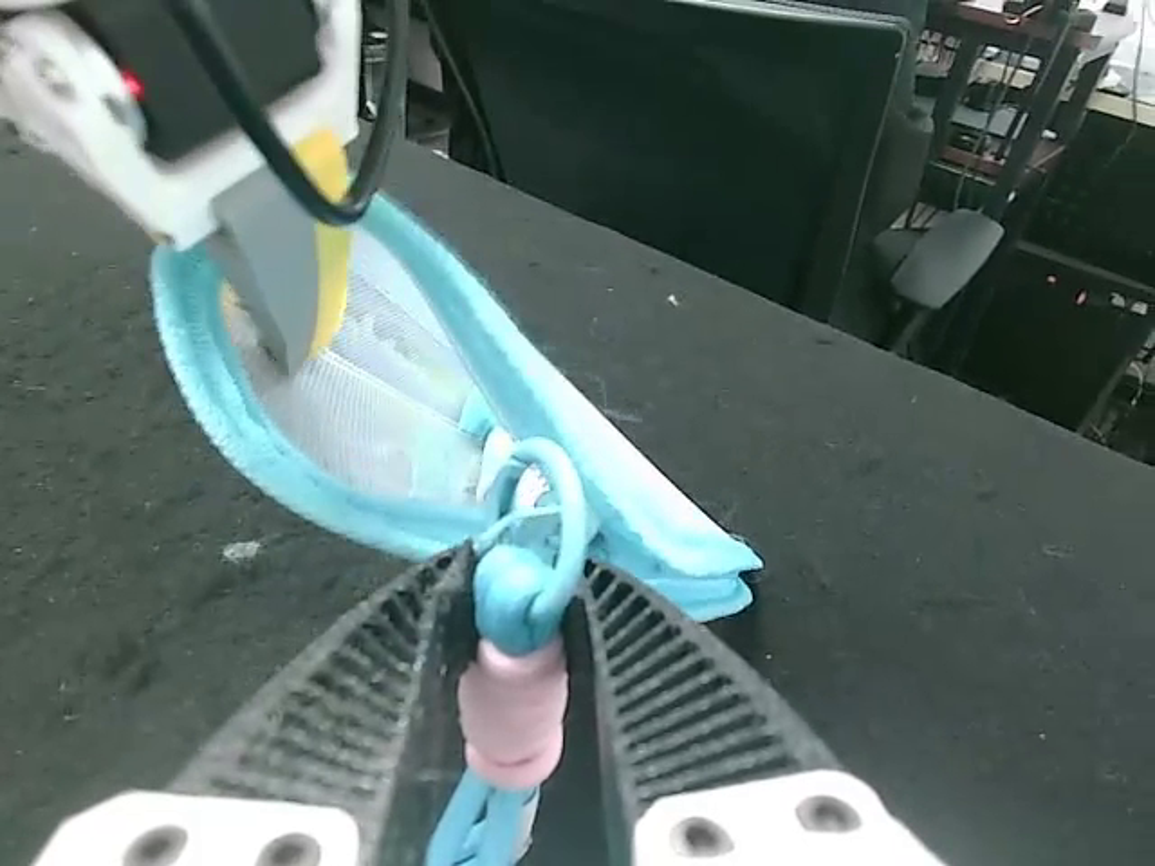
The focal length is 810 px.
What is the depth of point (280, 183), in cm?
12.2
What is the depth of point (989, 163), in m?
1.06
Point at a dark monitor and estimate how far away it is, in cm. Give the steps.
Pixel: (704, 127)
Endpoints: (457, 61), (868, 170)
Size in pixels = √((868 − 457)² + (170 − 61)²) = 425 px
Actual size ≈ 36.7 cm
Distance = focal length × actual size ÷ size in pixels = 810 × 36.7 ÷ 425 = 69.9 cm
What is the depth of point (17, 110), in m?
0.11
